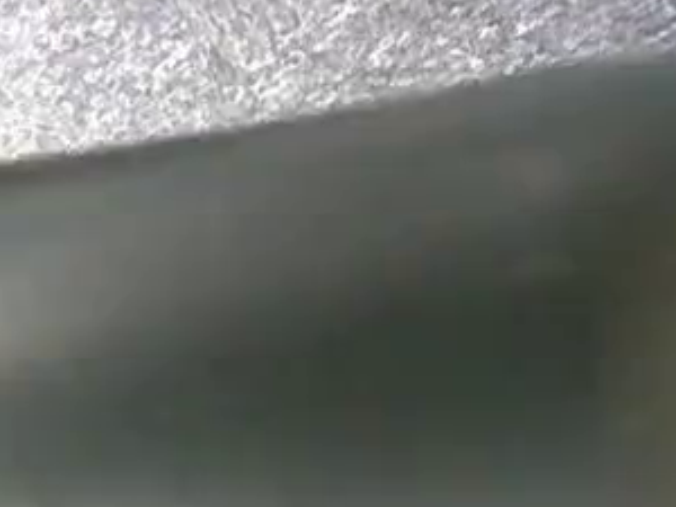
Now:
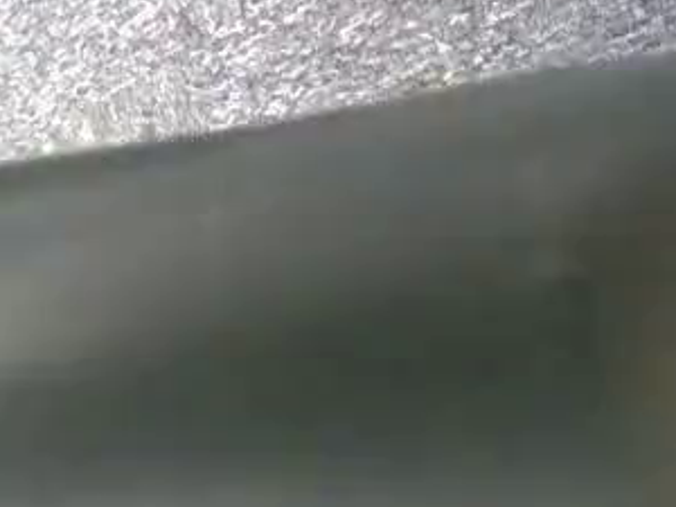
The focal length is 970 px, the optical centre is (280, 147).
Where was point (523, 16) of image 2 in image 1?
[553, 24]
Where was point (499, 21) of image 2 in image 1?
[528, 30]
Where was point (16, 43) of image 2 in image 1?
[54, 93]
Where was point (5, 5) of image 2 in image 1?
[41, 56]
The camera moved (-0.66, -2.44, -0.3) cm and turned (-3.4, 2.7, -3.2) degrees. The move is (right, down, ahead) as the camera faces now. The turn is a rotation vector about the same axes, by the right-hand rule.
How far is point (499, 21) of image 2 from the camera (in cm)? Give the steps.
Same point in image 1: (528, 30)
Lens distortion: small
With the camera's turn undone = (528, 30) rotated by (3.4, -2.7, 3.2) degrees = (489, -14)
Disparity in y = -14 - 21 = -35 px
Pixels from centre = -14 - 147 = -161 px
Depth = (focal length * move down - pixels from centre * move ahead) / disparity = (970 * (-2.44) - (-161) * (-0.3)) / (-35) = (-2366.8 - 48.3) / (-35) = -2415.1 / (-35) = 69.0 cm
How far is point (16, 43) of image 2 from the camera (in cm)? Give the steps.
Same point in image 1: (54, 93)
Lens distortion: small
With the camera's turn undone = (54, 93) rotated by (3.4, -2.7, 3.2) degrees = (9, 20)
Disparity in y = 20 - 43 = -23 px
Pixels from centre = 20 - 147 = -127 px
Depth = (focal length * move down - pixels from centre * move ahead) / disparity = (970 * (-2.44) - (-127) * (-0.3)) / (-23) = (-2366.8 - 38.1) / (-23) = -2404.9 / (-23) = 104.6 cm
